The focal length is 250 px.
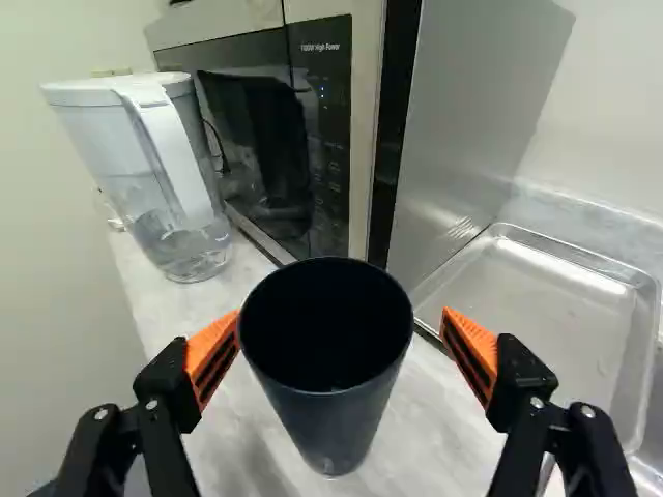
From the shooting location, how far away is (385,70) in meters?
0.14

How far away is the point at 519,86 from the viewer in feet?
0.86

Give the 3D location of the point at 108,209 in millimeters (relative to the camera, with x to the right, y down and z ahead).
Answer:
(-522, -109, 541)

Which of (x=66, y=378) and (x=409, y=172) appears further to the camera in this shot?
(x=66, y=378)

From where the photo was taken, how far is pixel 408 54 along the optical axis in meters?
0.14

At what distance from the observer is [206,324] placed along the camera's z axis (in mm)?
315

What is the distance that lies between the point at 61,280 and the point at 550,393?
849 millimetres

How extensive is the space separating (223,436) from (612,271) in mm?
567

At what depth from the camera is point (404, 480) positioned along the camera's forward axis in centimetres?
20.4

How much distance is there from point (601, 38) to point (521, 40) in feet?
0.80

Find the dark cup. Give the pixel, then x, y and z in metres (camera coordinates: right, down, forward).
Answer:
(332, 414), at (-0.004, 0.069, 0.108)

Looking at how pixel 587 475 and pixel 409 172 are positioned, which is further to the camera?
pixel 409 172

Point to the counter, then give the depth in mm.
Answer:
(227, 435), 221 mm

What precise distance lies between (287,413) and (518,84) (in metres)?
0.36

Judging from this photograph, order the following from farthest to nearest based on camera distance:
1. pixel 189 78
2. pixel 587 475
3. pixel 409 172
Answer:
pixel 189 78 > pixel 409 172 > pixel 587 475

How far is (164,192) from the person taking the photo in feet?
0.88

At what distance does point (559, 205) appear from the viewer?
0.42 meters

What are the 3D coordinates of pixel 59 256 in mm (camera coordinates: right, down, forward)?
(-619, -5, 522)

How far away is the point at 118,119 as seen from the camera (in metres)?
0.22
